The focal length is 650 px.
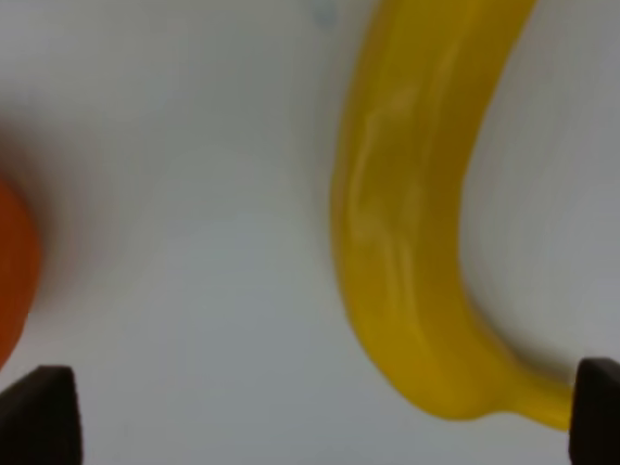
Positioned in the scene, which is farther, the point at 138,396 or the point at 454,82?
the point at 138,396

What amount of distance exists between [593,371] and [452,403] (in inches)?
3.91

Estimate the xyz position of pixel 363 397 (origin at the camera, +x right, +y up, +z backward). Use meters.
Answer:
(0.019, -0.058, -0.231)

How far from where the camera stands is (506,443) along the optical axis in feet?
0.790

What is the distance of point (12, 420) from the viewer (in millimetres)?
96

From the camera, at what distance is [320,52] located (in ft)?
0.619

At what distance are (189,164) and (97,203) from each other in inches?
1.23

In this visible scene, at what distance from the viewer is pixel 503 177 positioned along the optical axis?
20.4cm

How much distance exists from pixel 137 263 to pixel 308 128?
7.0cm

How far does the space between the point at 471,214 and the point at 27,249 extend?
0.439ft

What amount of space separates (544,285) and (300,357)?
0.278 ft

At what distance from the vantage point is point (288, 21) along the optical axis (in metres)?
0.185

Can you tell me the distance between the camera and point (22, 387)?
0.348 ft

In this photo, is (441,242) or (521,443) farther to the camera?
(521,443)

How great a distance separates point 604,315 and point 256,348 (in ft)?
0.385

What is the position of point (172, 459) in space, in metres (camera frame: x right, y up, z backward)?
(-0.050, -0.082, -0.237)

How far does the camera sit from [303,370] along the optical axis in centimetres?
22.6

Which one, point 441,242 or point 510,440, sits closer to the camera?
point 441,242

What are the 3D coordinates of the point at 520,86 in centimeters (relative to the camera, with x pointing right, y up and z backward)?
(6.2, 4.3, -19.5)

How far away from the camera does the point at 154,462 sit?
23.7 cm

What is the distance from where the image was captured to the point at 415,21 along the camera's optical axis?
0.175 meters
